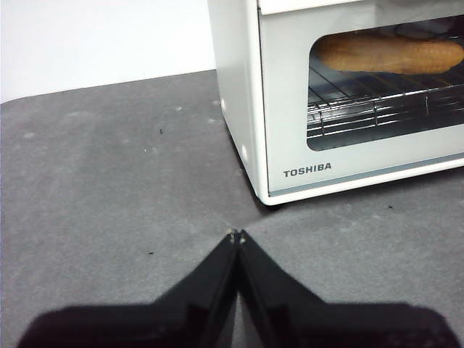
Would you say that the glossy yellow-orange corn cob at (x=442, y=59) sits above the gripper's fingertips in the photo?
Yes.
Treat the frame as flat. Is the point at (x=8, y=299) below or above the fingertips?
The point at (x=8, y=299) appears below the fingertips in the frame.
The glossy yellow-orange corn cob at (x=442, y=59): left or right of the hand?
Aligning the TCP with the glossy yellow-orange corn cob at (x=442, y=59) requires a shift to the right.
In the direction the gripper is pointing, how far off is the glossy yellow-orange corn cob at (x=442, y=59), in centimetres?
Measured along the approach axis, the fingertips are short of the glossy yellow-orange corn cob at (x=442, y=59) by 18.1 centimetres.
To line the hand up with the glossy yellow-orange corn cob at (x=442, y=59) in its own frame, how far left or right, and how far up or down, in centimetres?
The in-plane displacement from the gripper axis to the glossy yellow-orange corn cob at (x=442, y=59) amounts to 16.6 centimetres right and 6.4 centimetres up.
